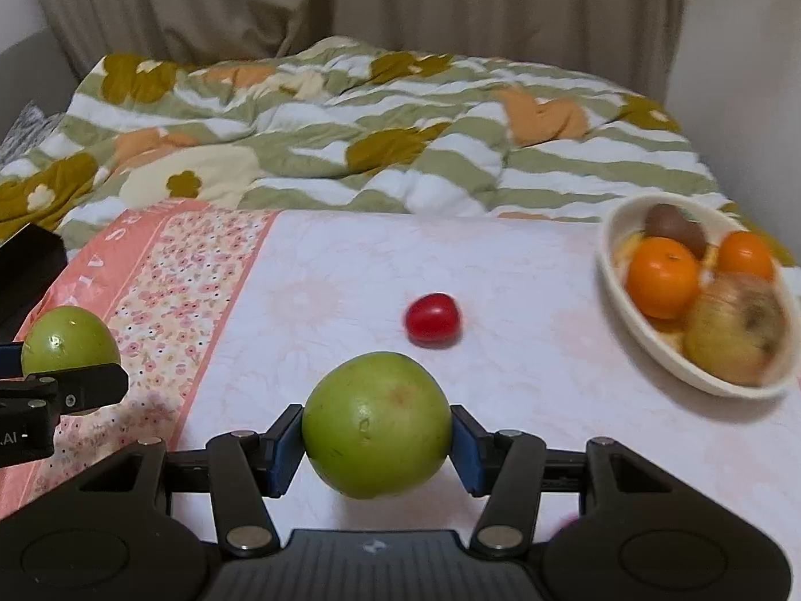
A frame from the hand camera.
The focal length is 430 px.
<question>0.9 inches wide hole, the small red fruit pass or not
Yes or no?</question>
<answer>no</answer>
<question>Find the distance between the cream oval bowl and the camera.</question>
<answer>11.6 inches</answer>
